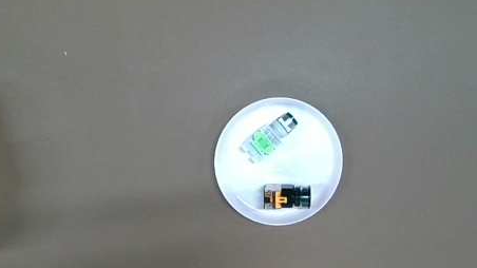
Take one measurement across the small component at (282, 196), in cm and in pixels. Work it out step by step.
Actual size ≈ 6.6 cm
Edges: (264, 196), (310, 196)
Size in pixels = 310 - 264 = 46 px
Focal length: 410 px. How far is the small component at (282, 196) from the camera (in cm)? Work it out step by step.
Distance from the camera = focal length * actual size / size in pixels = 410 * 6.6 / 46 = 58.8 cm
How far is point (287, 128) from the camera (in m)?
0.57
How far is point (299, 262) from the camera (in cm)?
62.9
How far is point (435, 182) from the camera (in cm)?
60.6
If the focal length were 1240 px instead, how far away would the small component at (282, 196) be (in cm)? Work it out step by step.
Distance from the camera = focal length * actual size / size in pixels = 1240 * 6.6 / 46 = 177.9 cm
